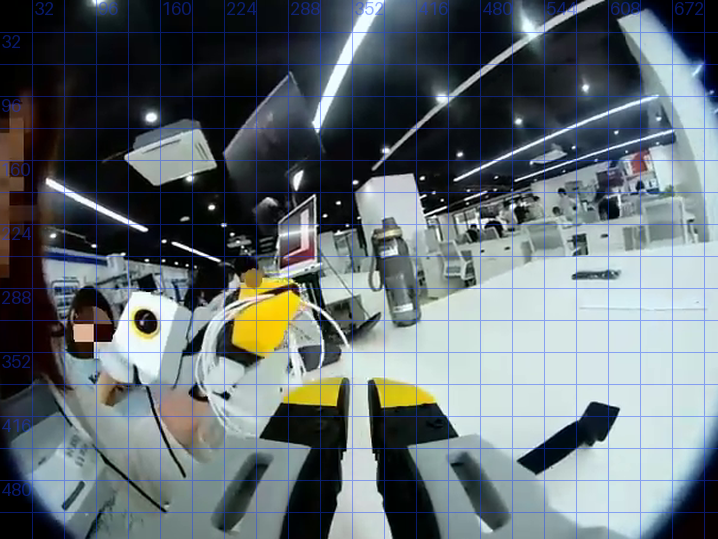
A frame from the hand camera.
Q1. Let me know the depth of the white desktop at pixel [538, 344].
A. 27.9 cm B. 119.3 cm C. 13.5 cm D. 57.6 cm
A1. A

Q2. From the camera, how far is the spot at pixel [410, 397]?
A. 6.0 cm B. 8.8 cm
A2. B

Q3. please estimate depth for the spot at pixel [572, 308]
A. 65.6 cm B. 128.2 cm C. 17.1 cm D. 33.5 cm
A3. D

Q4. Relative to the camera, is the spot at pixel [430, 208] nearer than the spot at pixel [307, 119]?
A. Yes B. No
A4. B

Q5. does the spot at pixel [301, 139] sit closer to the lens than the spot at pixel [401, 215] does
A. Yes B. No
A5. A

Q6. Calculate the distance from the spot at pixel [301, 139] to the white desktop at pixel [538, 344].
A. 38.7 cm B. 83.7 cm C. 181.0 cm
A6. B

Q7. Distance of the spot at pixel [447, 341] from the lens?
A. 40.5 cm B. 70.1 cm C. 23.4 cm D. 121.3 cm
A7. A

